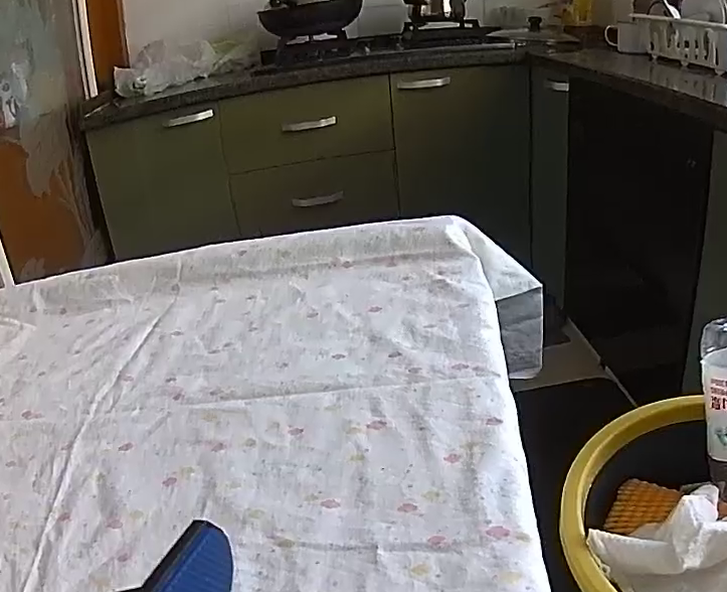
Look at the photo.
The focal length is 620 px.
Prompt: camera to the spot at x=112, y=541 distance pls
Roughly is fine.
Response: Its depth is about 30 cm.

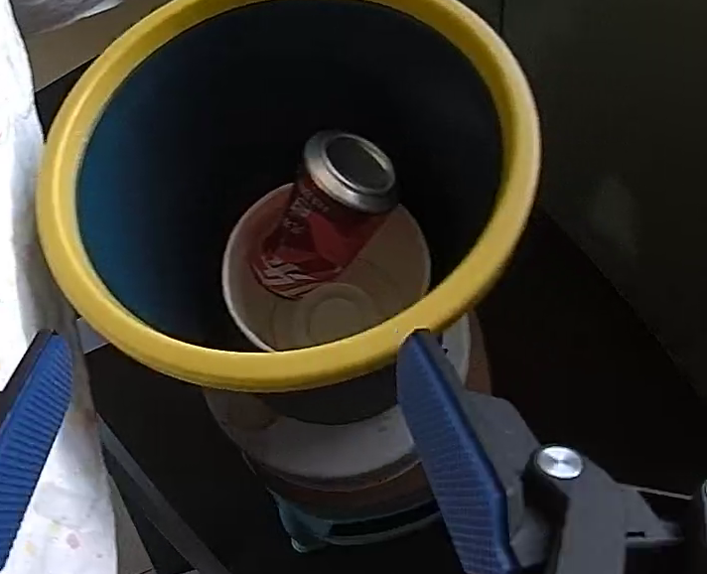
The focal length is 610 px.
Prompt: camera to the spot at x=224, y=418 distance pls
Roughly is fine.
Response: Its depth is about 46 cm.

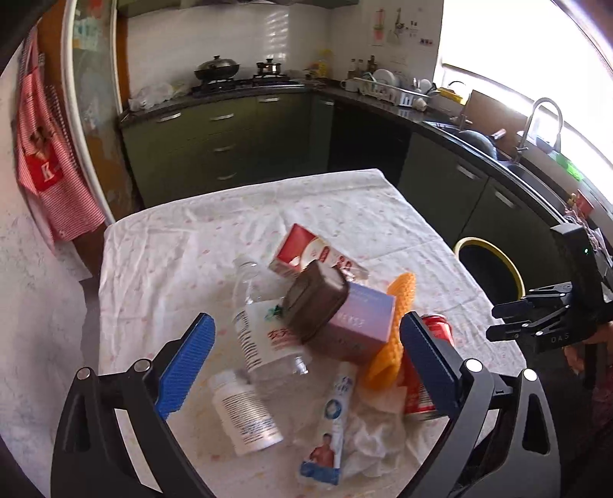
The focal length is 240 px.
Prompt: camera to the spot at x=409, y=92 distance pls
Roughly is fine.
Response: Its depth is about 101 cm.

